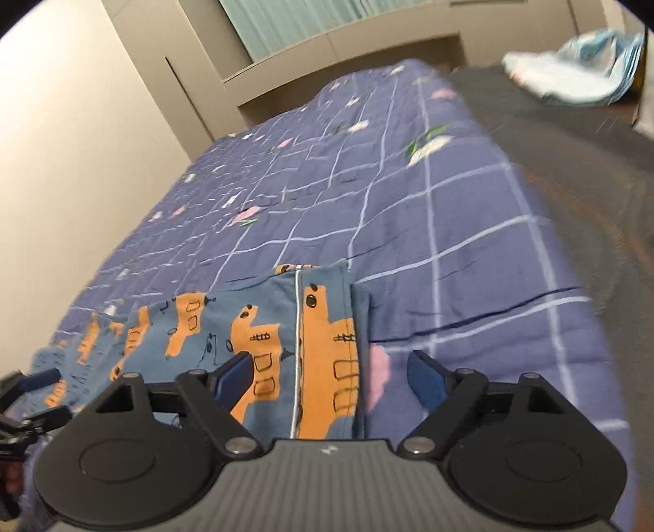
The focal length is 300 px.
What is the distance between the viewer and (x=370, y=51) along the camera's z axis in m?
1.240

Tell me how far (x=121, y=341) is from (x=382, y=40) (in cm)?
167.6

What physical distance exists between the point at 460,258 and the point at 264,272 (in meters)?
0.155

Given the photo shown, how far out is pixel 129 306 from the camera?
36.2cm

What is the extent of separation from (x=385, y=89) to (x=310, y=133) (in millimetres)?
276

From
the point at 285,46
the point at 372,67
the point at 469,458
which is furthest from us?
the point at 285,46

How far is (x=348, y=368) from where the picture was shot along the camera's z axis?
0.487 ft

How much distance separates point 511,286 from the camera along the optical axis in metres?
0.137

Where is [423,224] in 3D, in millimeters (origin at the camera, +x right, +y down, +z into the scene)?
(65, -41, 201)

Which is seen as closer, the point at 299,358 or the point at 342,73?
the point at 299,358

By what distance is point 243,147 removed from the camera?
86.6 cm

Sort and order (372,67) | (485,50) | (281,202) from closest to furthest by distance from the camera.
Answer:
(281,202)
(485,50)
(372,67)

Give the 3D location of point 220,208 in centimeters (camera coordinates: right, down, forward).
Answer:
(-18.8, -12.9, 48.6)

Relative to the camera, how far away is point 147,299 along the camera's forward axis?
0.354 m

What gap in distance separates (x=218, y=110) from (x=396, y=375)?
199.5 cm

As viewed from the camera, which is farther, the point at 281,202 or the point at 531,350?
the point at 281,202

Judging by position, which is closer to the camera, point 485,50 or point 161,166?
point 485,50

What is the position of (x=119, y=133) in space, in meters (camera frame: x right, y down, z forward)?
(-1.291, -0.917, 1.349)

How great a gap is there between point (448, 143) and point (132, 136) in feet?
6.459

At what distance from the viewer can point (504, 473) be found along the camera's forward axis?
0.138 feet

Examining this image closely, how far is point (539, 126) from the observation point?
347 mm

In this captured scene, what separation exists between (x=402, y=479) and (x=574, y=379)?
97 millimetres

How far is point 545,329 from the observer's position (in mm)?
113
